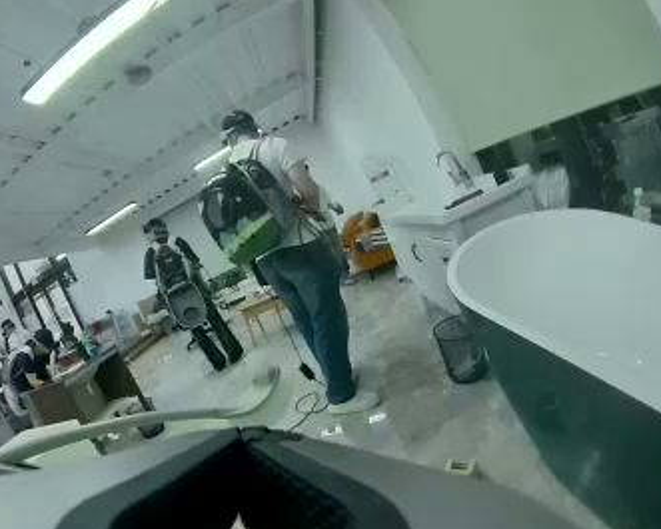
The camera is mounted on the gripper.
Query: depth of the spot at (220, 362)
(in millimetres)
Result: 2902
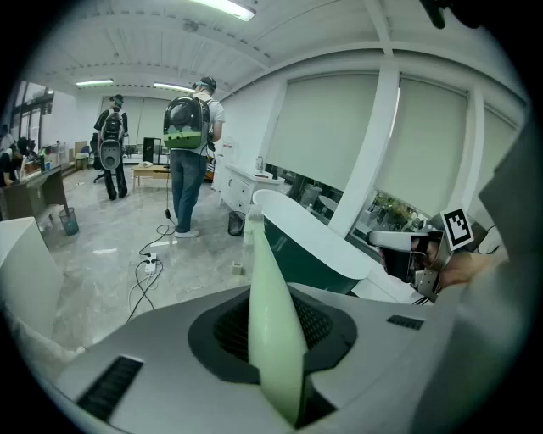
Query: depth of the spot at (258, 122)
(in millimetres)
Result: 2094
